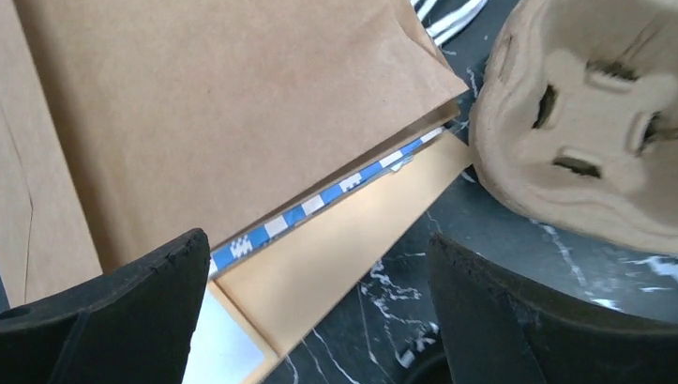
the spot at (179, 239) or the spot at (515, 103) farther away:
The spot at (515, 103)
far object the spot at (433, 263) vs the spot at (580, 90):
The spot at (580, 90)
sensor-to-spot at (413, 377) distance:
8.4 in
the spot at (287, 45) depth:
7.9 in
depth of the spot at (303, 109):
7.6 in
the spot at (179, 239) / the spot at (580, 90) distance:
7.3 in
